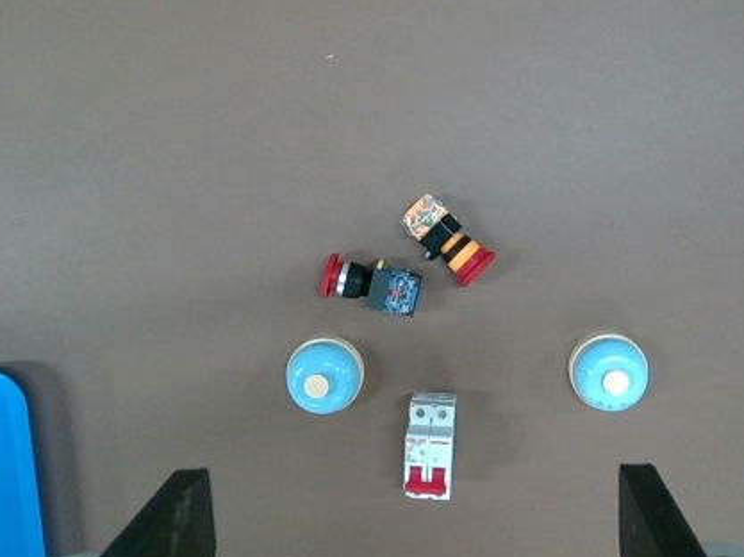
[request] Quick check: width of the white circuit breaker?
[reply] I'd estimate 4 centimeters.
[request] How long is the white circuit breaker from one end to the other?
[reply] I'd put the white circuit breaker at 8 centimeters.
[request] Find the distance between the white circuit breaker and the camera.
[reply] 55 centimeters, roughly.
